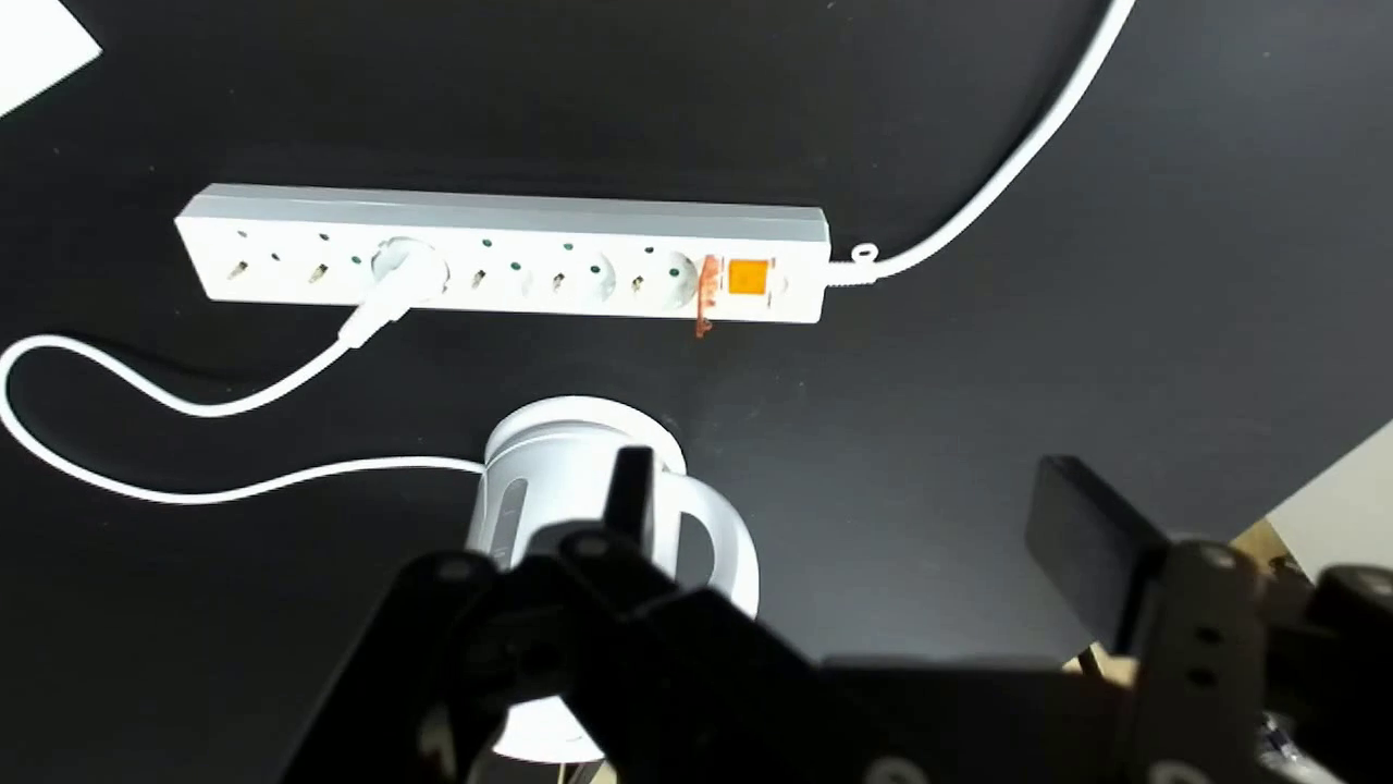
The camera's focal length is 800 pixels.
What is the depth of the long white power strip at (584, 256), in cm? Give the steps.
Real size ≈ 32.3 cm
Edges: (184, 241), (827, 266)
Size in pixels = √((827 - 184)² + (266 - 241)²) = 643 px
Distance = focal length · real size / size in pixels = 800 · 32.3 / 643 = 40.2 cm
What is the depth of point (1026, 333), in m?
0.474
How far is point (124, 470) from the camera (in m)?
0.558
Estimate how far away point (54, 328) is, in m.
0.479
